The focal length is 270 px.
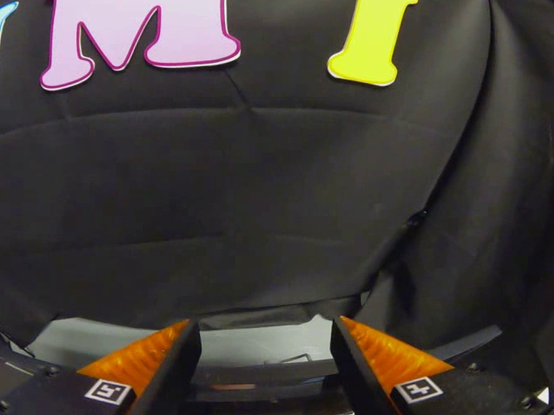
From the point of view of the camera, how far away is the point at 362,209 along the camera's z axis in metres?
0.66

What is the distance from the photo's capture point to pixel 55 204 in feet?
1.50

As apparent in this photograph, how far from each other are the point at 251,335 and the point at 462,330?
2.059ft

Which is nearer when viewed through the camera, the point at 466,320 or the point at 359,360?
the point at 359,360

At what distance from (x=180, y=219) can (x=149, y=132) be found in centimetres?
23.6

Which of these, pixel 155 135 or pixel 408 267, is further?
pixel 408 267

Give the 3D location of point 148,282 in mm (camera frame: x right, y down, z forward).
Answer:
(-355, 234, 668)

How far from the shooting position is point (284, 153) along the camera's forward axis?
0.52 m

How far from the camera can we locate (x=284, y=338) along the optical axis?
70.2 cm

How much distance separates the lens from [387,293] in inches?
32.08

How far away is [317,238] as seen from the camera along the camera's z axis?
0.70m

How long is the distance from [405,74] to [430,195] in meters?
0.40

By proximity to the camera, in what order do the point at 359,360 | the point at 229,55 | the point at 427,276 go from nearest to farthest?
the point at 359,360 < the point at 229,55 < the point at 427,276

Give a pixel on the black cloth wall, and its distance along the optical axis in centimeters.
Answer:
(230, 201), 56.9 centimeters

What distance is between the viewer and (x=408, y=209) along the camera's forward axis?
70.2 cm

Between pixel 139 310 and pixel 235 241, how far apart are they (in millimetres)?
457

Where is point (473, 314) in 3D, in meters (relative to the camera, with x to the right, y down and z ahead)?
(0.547, 0.325, 0.543)

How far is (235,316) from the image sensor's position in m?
0.79
